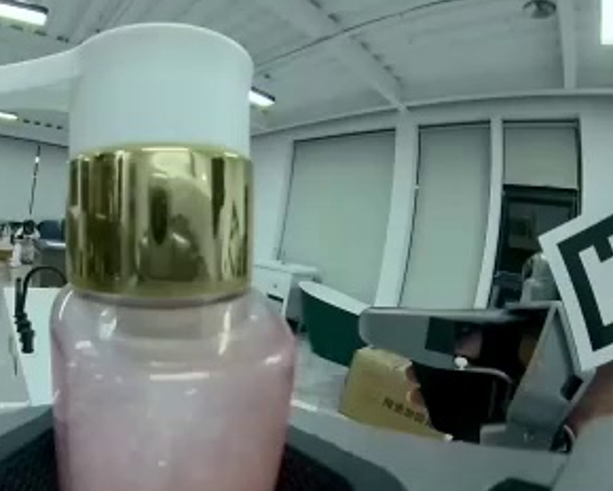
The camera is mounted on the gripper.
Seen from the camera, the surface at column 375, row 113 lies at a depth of 404.3 centimetres.
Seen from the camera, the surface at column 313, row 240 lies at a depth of 449.2 centimetres.
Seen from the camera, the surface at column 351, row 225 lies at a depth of 422.6 centimetres.
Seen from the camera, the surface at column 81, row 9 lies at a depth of 190.0 centimetres.
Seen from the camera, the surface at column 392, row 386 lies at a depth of 212.6 centimetres.
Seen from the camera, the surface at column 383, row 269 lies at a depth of 385.7 centimetres.
